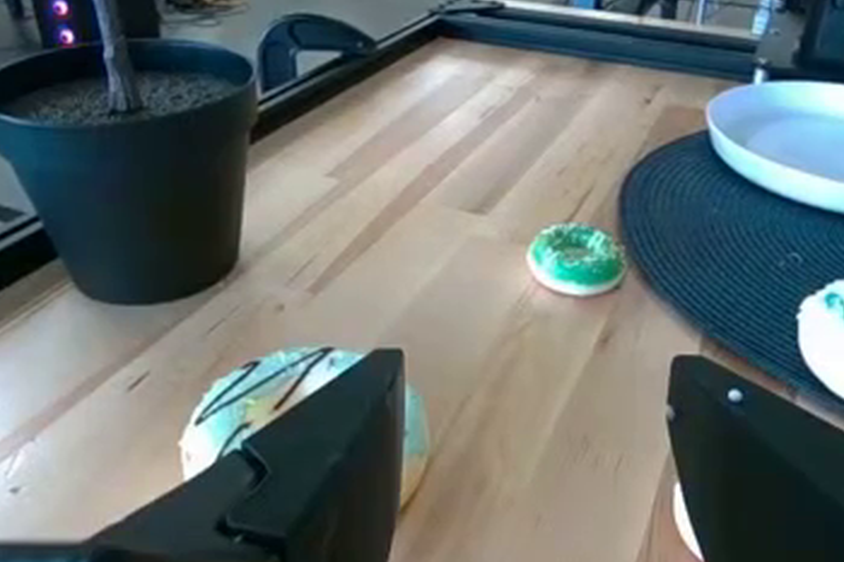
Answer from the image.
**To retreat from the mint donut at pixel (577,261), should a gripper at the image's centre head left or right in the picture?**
left

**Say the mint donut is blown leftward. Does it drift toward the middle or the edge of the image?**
the middle

